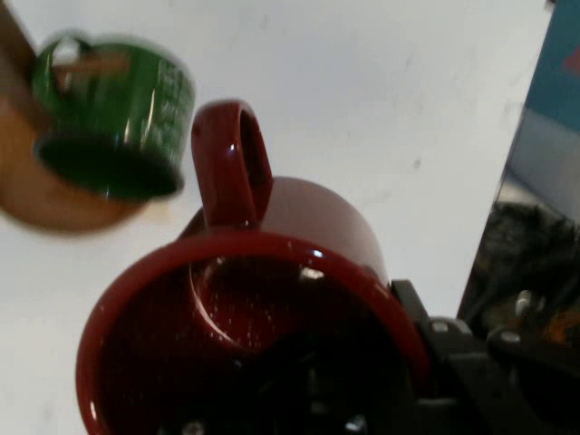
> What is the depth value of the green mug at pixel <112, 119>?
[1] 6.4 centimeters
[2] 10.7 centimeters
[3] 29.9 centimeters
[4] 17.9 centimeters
3
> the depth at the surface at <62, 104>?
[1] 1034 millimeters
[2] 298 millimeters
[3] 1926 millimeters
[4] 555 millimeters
2
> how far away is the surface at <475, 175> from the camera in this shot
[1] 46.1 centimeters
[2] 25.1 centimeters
1
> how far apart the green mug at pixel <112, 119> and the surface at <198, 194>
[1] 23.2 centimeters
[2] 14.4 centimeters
2
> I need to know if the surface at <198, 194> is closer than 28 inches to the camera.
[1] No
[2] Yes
2
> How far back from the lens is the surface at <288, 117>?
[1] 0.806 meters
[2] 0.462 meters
2
